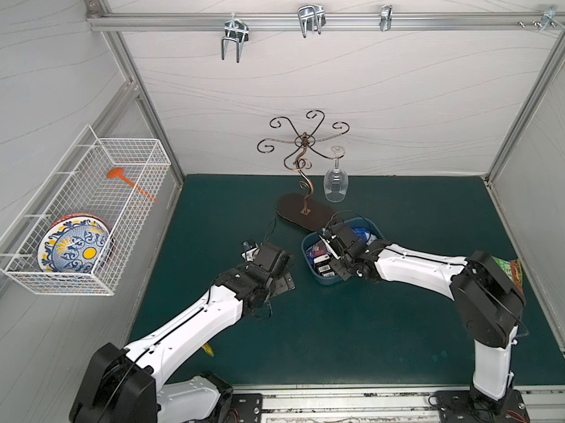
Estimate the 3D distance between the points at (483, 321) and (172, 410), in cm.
50.1
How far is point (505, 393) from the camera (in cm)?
64.5
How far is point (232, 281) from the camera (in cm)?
59.3
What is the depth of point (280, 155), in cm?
83.2
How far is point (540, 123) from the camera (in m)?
1.01
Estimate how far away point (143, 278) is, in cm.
102.7
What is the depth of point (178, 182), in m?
1.24
